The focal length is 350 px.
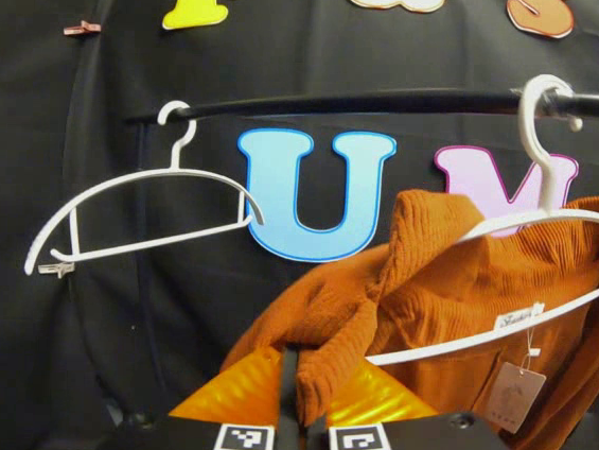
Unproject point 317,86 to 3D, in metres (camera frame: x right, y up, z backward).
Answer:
(0.038, 0.330, -0.658)

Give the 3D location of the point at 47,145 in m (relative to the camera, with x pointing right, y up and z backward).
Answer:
(-0.649, 0.201, -0.670)

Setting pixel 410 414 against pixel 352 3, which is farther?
pixel 352 3

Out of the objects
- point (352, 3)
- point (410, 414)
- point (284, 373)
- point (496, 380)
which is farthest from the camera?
point (352, 3)

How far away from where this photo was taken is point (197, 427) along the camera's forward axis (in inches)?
2.85

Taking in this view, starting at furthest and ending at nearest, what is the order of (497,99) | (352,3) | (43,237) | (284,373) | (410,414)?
(352,3) → (43,237) → (497,99) → (284,373) → (410,414)

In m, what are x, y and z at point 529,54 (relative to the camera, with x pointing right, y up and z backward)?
(0.547, 0.428, -0.561)

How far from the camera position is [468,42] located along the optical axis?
0.583 m

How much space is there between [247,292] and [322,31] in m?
0.699

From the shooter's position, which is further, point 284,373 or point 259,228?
point 259,228

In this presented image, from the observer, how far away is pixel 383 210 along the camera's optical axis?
697 millimetres

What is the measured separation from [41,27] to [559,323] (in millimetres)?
1128

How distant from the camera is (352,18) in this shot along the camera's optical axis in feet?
2.010

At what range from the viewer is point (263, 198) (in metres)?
0.726

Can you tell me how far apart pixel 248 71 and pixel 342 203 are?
39.0 centimetres

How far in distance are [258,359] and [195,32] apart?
0.824 m

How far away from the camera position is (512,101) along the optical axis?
0.559 ft

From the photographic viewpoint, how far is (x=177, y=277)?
80.4 cm

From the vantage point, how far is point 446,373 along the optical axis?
0.208m

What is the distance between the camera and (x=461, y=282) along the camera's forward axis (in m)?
0.183

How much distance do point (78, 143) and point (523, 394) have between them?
3.313ft

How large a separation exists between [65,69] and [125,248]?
0.706 m
